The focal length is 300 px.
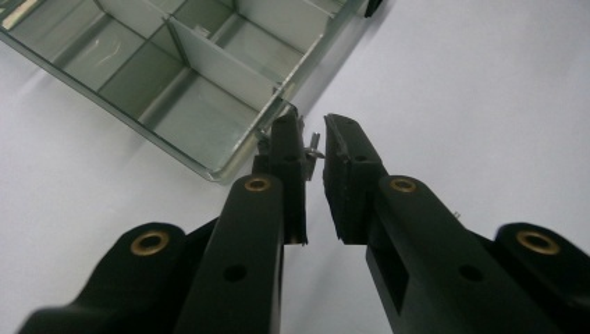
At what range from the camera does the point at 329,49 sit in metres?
0.189

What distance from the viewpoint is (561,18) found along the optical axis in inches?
8.62

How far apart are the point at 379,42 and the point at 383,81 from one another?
2.9 centimetres

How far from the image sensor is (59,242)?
0.487ft

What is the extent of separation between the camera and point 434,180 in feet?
0.579

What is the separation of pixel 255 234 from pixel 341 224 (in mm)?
36

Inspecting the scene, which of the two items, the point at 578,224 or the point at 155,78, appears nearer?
the point at 155,78

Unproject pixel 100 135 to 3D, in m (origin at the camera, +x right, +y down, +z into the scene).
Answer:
(-0.106, -0.017, 0.164)

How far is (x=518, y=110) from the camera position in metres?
0.195

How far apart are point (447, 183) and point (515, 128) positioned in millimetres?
63

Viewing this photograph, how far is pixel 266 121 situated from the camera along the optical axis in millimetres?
137

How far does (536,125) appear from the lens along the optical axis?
194 mm

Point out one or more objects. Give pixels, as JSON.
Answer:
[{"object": "tiny metal screw", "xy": [313, 149]}]

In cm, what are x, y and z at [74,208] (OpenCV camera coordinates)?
(-11.2, 2.1, 15.3)

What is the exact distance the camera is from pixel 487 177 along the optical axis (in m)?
0.181

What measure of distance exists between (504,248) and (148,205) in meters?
0.153

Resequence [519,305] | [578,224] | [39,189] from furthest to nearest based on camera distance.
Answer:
[578,224]
[39,189]
[519,305]
